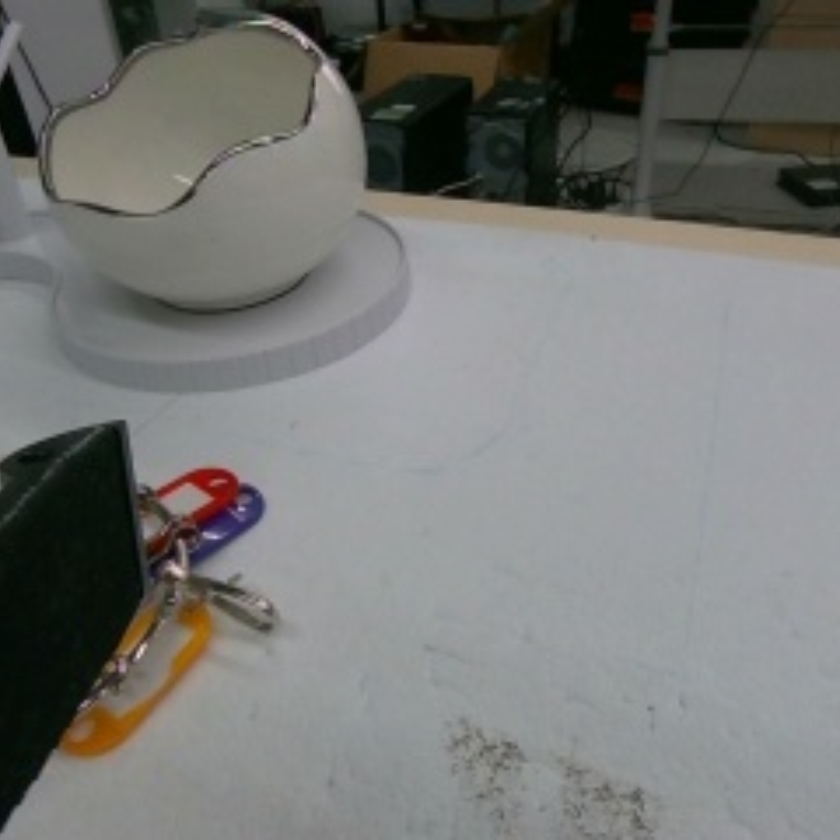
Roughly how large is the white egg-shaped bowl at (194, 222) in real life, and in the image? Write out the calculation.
Actual size ≈ 12.1 cm
Edge pixels: (88, 261), (336, 78)
Size in the image = √((336 - 88)² + (261 - 78)²) = 308 px
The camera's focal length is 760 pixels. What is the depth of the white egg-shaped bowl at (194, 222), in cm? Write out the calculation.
Depth = focal length × actual size / size in the image = 760 × 12.1 / 308 = 29.9 cm
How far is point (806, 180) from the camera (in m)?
2.019
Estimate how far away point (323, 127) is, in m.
0.290
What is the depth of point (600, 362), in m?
0.307
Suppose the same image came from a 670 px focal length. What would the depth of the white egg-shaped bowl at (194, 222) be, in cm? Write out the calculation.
Depth = focal length × actual size / size in the image = 670 × 12.1 / 308 = 26.3 cm
